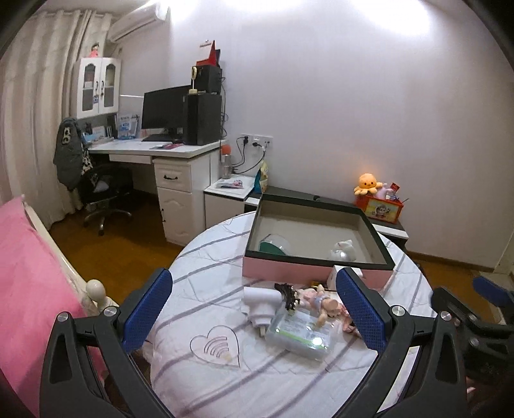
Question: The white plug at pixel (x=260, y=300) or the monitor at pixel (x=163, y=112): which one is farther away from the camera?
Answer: monitor

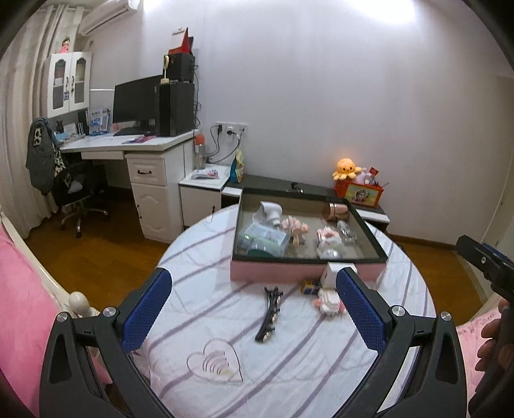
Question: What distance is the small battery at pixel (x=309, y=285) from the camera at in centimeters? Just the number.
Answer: 29.3

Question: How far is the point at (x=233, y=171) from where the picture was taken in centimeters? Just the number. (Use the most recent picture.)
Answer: 136.4

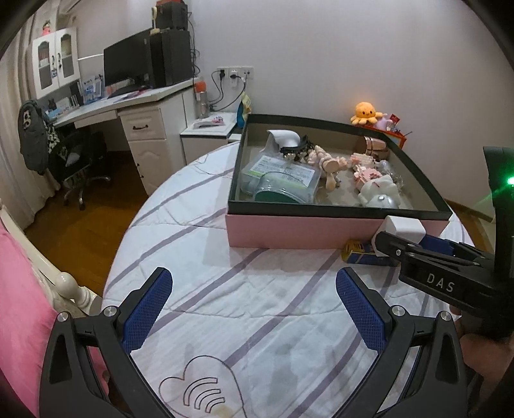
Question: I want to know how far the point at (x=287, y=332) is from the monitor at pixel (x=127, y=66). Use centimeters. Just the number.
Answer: 169.1

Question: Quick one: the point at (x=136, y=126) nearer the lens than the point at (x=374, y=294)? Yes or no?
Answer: no

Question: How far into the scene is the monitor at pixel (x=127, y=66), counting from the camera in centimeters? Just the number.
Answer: 93.1

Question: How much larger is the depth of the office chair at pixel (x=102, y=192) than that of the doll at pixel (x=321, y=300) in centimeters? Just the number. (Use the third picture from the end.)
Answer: 111.6

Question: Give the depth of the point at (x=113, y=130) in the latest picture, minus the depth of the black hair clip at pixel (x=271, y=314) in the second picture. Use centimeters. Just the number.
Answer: 129.4

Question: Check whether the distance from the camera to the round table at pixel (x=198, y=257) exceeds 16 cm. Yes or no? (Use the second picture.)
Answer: yes

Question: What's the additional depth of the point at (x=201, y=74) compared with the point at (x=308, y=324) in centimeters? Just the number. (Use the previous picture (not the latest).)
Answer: 95.7

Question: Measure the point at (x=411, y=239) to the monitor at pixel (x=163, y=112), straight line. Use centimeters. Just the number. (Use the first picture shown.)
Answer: 247.1

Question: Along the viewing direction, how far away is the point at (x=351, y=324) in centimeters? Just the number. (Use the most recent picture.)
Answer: 13.6

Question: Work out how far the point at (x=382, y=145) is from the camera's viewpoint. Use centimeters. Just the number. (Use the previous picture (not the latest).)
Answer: 124.8

